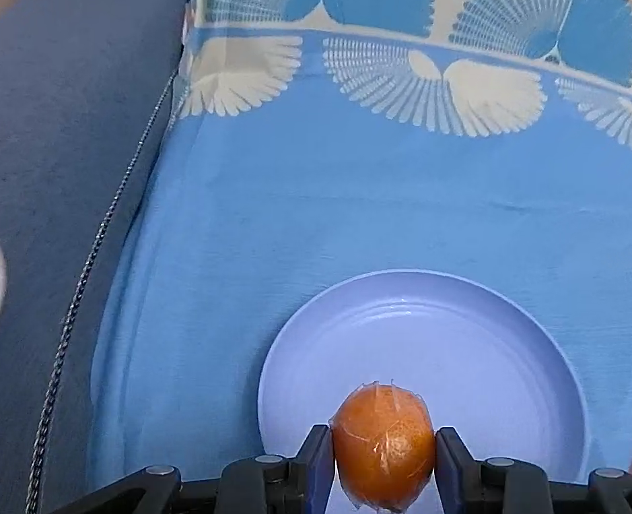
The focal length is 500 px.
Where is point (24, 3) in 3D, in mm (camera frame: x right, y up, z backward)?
(-283, 245, -371)

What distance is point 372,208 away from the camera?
420mm

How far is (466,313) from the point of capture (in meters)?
0.332

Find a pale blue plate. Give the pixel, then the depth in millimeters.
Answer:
(470, 325), 328 millimeters

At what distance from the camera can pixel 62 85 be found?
0.307m

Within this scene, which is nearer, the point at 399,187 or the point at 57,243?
the point at 57,243

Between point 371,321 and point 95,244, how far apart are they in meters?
0.199

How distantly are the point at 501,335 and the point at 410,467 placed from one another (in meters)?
0.219

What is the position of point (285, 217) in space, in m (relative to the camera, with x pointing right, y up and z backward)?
(-0.025, 0.032, -0.407)

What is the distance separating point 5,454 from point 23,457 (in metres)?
0.014

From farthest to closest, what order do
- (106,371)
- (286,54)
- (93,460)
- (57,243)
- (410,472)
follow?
(286,54) → (106,371) → (57,243) → (93,460) → (410,472)

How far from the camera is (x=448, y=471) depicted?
111 millimetres

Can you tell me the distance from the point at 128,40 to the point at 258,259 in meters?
0.231

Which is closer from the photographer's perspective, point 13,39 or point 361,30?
point 13,39

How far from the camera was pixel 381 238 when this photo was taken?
1.300ft

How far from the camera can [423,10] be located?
0.546 m

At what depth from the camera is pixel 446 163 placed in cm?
46.6

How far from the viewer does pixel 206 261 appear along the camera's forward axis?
369mm
